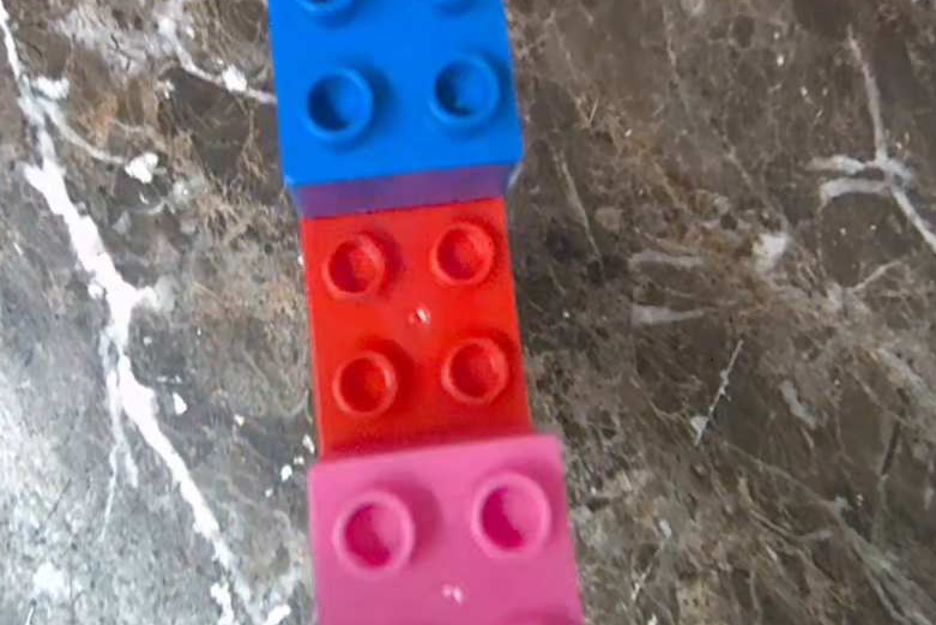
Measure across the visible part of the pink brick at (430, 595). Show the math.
Physical span ≈ 3.1 cm
Opposite edges: (316, 610), (577, 578)
Apparent span = √((577 − 316)² + (610 − 578)²) = 263 px
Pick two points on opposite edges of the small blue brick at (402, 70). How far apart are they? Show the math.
Physical span ≈ 3.1 cm
Opposite edges: (276, 83), (510, 59)
Apparent span = √((510 − 276)² + (83 − 59)²) = 235 px
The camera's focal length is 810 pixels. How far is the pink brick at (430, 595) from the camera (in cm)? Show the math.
Depth = focal length × physical span ÷ apparent span = 810 × 3.1 ÷ 263 = 9.5 cm
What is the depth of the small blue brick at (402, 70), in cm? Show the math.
Depth = focal length × physical span ÷ apparent span = 810 × 3.1 ÷ 235 = 10.7 cm
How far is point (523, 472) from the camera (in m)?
0.10
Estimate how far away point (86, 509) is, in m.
0.24
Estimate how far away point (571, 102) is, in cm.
26.9
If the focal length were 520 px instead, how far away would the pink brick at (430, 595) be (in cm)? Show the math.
Depth = focal length × physical span ÷ apparent span = 520 × 3.1 ÷ 263 = 6.1 cm
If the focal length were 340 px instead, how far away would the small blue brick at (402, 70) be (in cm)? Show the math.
Depth = focal length × physical span ÷ apparent span = 340 × 3.1 ÷ 235 = 4.5 cm
